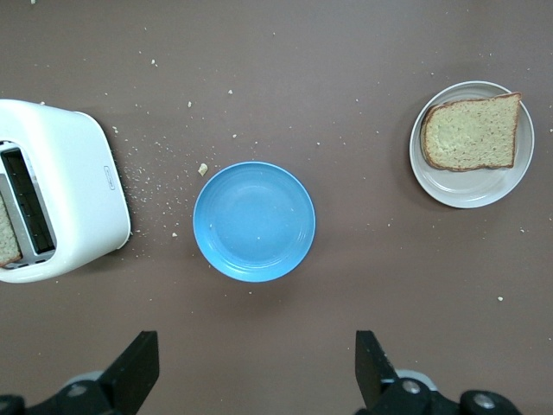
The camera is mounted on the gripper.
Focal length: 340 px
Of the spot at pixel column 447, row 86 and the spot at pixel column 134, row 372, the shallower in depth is the spot at pixel column 134, row 372.
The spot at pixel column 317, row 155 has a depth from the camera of 55.1 cm.
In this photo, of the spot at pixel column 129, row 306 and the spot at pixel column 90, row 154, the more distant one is the spot at pixel column 129, row 306.
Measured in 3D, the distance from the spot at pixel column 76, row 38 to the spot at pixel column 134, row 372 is 58.4 cm.
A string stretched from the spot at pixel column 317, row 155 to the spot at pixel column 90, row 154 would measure 34.5 cm.
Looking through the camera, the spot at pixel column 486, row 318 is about 59.1 cm away.
